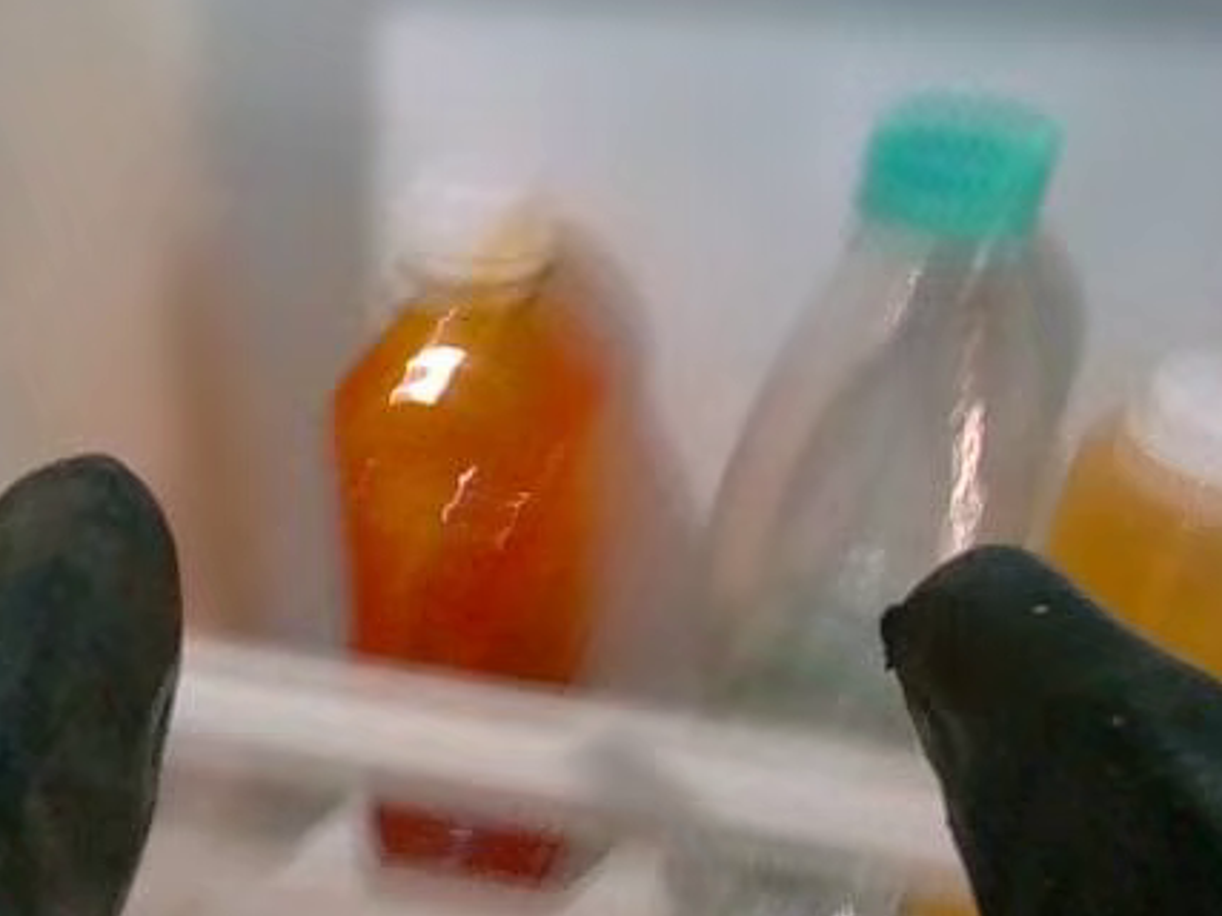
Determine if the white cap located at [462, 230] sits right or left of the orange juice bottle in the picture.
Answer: left
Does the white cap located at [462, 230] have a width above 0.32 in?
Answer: yes
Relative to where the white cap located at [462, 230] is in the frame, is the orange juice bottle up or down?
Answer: down
